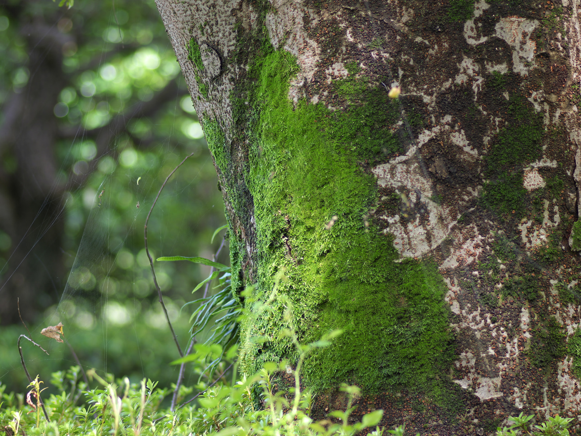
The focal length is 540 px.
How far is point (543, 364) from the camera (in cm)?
52.0
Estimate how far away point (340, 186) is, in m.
0.56
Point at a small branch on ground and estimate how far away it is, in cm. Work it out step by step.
Pixel: (192, 339)
Edges: (171, 409), (222, 238)
Apparent size = √((222 - 171)² + (409 - 238)²) = 178 px
True size ≈ 26.7 cm
Depth = focal length · true size / apparent size = 540 · 26.7 / 178 = 81.0 cm
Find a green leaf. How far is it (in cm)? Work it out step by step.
Pixel: (195, 260)
Edges: (158, 258), (229, 268)
Apparent size = √((229 - 158)² + (268 - 258)²) = 72 px
True size ≈ 10.7 cm
Depth = focal length · true size / apparent size = 540 · 10.7 / 72 = 80.2 cm
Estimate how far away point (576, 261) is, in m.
0.54
